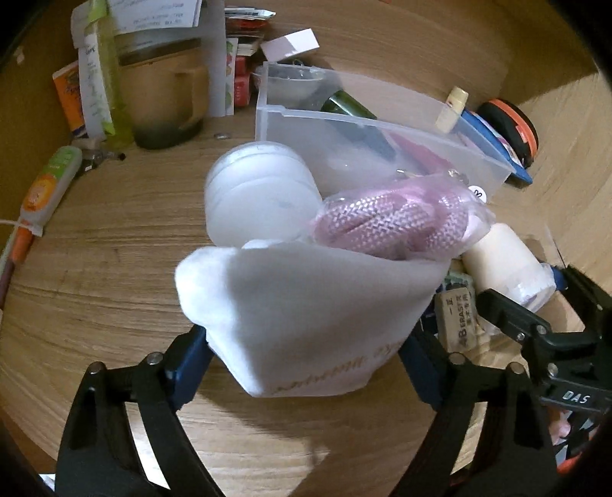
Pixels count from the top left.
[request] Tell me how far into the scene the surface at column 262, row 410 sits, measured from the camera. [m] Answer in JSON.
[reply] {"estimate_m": 0.094}
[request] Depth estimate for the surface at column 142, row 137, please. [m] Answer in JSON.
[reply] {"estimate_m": 0.182}
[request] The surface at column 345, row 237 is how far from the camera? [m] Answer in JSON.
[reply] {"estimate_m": 0.083}
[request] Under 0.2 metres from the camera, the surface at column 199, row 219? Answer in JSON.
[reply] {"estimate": true}
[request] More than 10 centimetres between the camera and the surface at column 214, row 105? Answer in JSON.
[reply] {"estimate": true}
